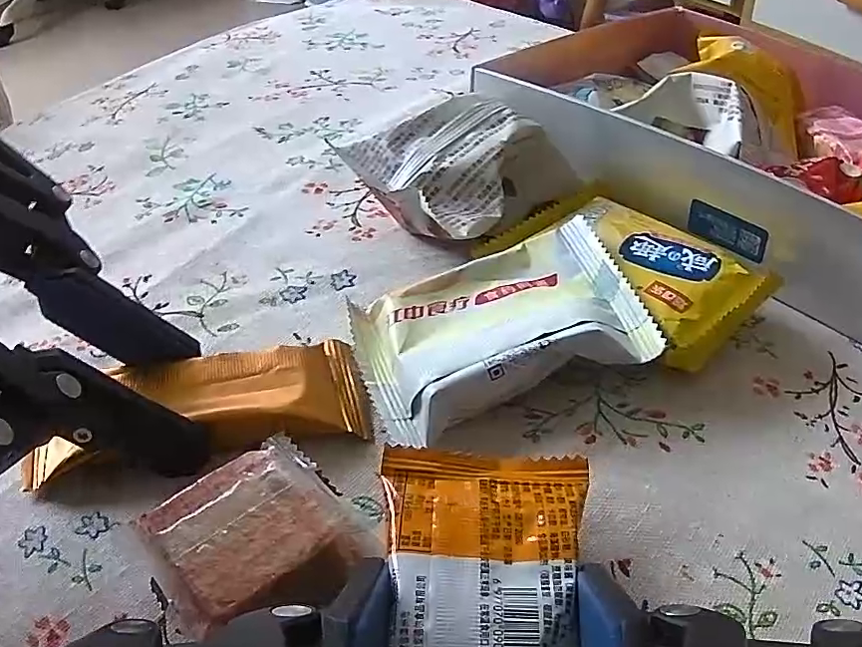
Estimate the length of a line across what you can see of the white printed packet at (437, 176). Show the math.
Physical span ≈ 6.2 cm
Opposite edges: (386, 206), (533, 121)
Span in pixels = √((533 - 386)² + (206 - 121)²) = 170 px
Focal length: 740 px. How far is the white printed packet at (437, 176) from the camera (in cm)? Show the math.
Distance from the camera = focal length × physical span / span in pixels = 740 × 6.2 / 170 = 27.0 cm
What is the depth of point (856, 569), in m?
0.18
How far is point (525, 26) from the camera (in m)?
0.47
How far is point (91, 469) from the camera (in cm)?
18.9
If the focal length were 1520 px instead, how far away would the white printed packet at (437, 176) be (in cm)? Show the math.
Distance from the camera = focal length × physical span / span in pixels = 1520 × 6.2 / 170 = 55.4 cm
